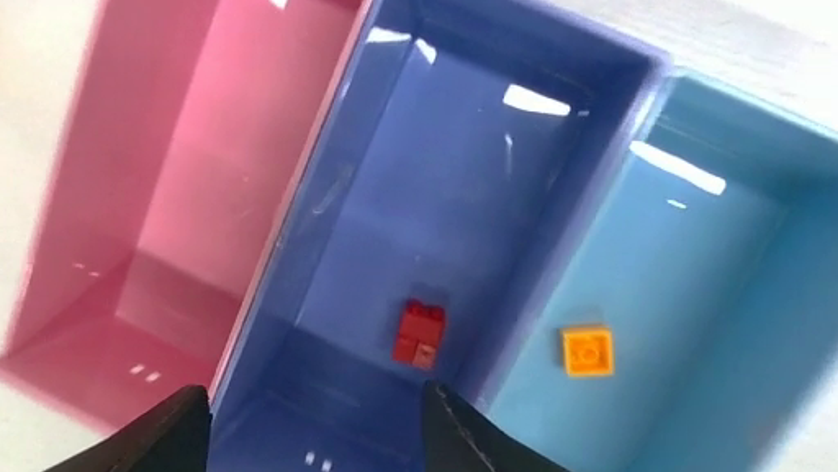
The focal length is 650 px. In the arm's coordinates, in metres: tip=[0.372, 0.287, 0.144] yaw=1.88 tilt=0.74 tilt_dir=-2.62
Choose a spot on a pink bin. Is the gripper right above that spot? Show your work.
Pink bin: at (229, 20)
Going straight down, the gripper lands at: (377, 320)
Error right in the picture ≈ -0.054 m
Error up in the picture ≈ 0.114 m
Picture right, in the arm's axes = (cos(yaw), sin(yaw)) = (cos(1.88), sin(1.88)) = (-0.304, 0.953)
Picture up, in the arm's axes = (-sin(yaw), cos(yaw)) = (-0.953, -0.304)
Move = error right · picture right + error up · picture up = -0.054 · (-0.304, 0.953) + 0.114 · (-0.953, -0.304) = (-0.092, -0.086) m
Goal = tip + move = (0.372, 0.287) + (-0.092, -0.086) = (0.280, 0.201) m
Distance to move = √((-0.092)² + (-0.086)²) = 0.126 m
Lined up (within 0.02 m)? 0.126 ≥ 0.02, so no
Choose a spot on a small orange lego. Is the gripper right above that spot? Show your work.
Small orange lego: at (586, 344)
Going straight down, the gripper lands at: (377, 320)
Error right in the picture ≈ 0.077 m
Error up in the picture ≈ -0.007 m
Picture right, in the arm's axes = (cos(yaw), sin(yaw)) = (cos(1.88), sin(1.88)) = (-0.304, 0.953)
Picture up, in the arm's axes = (-sin(yaw), cos(yaw)) = (-0.953, -0.304)
Move = error right · picture right + error up · picture up = 0.077 · (-0.304, 0.953) + (-0.007) · (-0.953, -0.304) = (-0.017, 0.076) m
Goal = tip + move = (0.372, 0.287) + (-0.017, 0.076) = (0.355, 0.363) m
Distance to move = √((-0.017)² + 0.076²) = 0.078 m
Lined up (within 0.02 m)? 0.078 ≥ 0.02, so no
